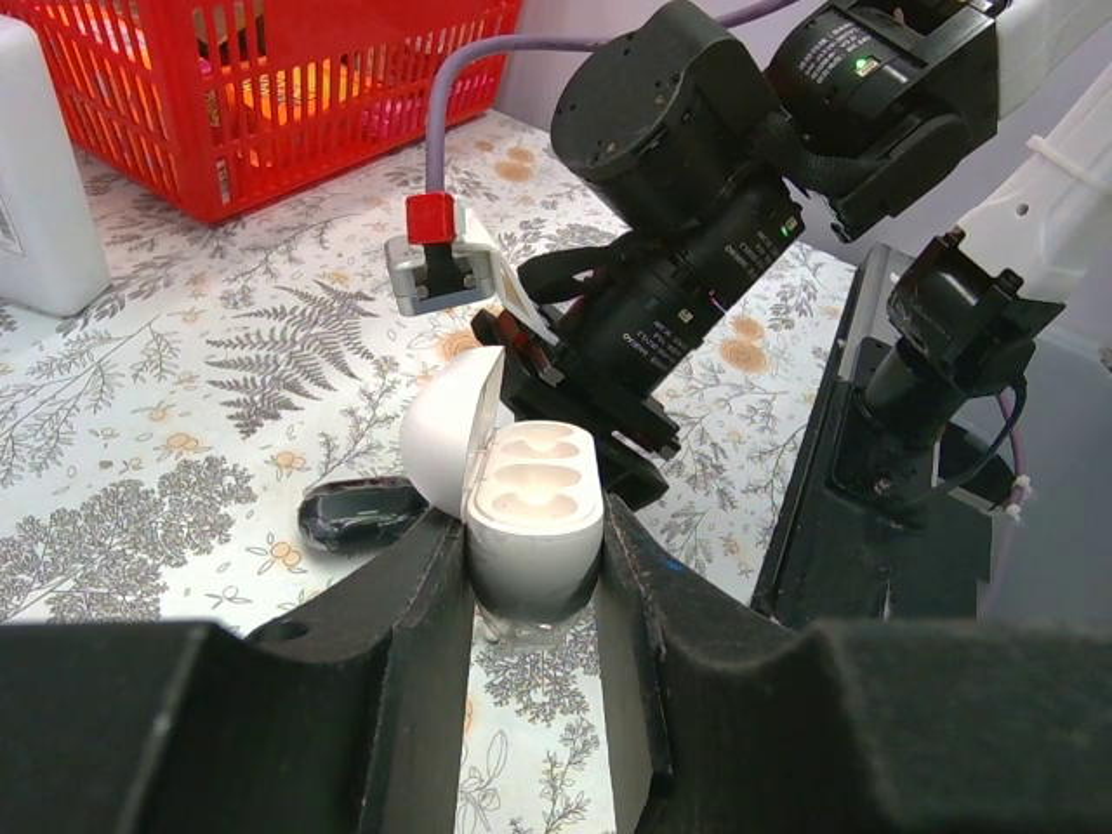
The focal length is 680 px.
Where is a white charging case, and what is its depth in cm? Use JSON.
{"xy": [523, 485], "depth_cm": 12.2}
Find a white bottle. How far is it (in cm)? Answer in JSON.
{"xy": [52, 256], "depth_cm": 40.0}
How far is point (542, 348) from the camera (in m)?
0.29
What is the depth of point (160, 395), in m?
0.40
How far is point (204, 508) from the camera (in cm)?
35.8
